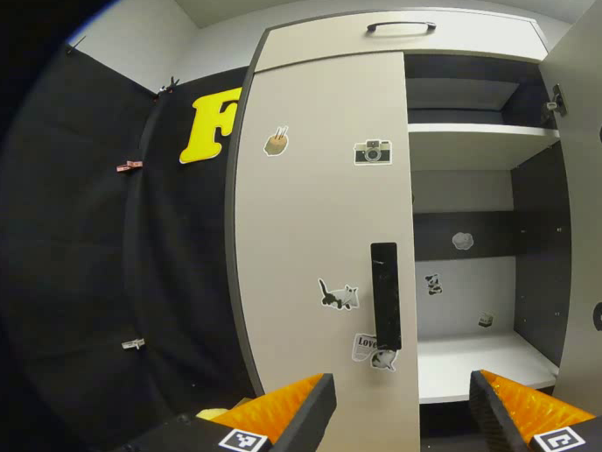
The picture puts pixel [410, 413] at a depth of 31 cm.
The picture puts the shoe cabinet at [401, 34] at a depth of 34 cm.
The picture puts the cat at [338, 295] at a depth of 35 cm.
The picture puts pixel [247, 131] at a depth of 42 cm.
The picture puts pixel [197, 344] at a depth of 90 cm.
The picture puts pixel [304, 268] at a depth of 37 cm.
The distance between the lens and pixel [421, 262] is 57 cm.
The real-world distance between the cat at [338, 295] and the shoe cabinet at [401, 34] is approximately 47 cm.
